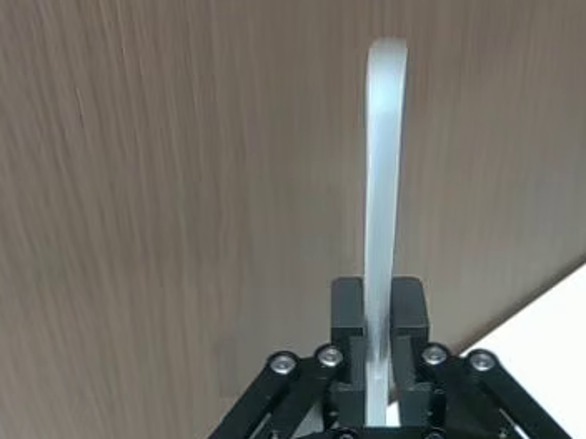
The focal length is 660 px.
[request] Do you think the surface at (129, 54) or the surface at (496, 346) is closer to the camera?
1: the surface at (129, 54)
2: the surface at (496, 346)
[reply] 1
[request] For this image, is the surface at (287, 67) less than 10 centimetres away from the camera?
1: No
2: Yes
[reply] 1
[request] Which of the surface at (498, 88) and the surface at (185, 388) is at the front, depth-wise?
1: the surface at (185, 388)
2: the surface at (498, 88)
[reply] 1
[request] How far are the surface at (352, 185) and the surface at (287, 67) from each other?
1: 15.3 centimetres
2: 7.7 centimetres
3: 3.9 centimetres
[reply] 2
